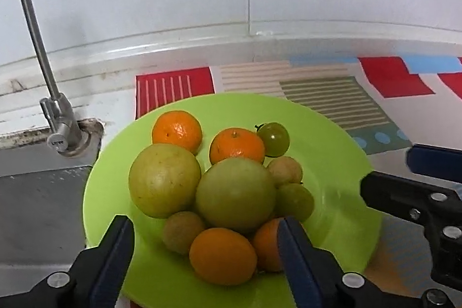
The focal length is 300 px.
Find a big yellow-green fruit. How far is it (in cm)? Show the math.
Location: (163, 180)
Endpoints: (151, 217), (174, 144)
Apparent span = sqrt((174 - 151)^2 + (217 - 144)^2) = 77 px
Actual span: about 4.9 cm
Distance = focal length * actual span / apparent span = 300 * 4.9 / 77 = 19.1 cm
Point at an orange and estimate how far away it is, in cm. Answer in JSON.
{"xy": [221, 256], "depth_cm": 15.4}
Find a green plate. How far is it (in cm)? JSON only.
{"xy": [160, 282], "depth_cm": 16.2}
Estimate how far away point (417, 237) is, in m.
0.18
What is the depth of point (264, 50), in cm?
36.0
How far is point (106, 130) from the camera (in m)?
0.31
